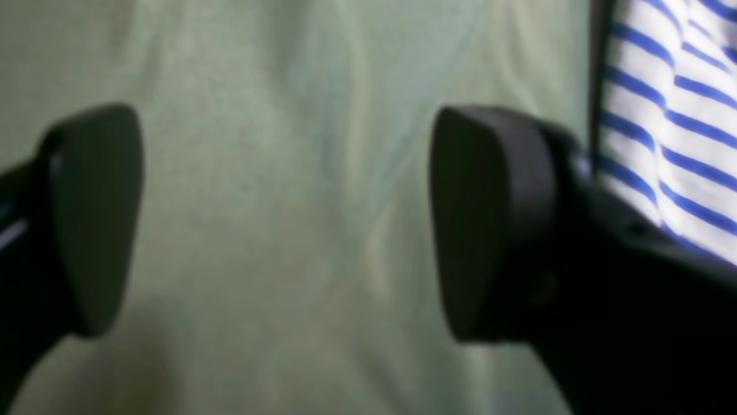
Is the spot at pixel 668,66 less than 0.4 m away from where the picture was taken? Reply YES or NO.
YES.
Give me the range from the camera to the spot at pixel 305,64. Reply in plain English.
Its depth is about 0.198 m.
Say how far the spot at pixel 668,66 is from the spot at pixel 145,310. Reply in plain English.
Roughly 0.256 m in a straight line.
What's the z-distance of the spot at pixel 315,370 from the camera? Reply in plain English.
That's 0.194 m.
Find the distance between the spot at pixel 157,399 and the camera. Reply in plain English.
It's about 0.167 m away.
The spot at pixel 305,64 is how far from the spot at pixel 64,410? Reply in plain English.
roughly 0.136 m
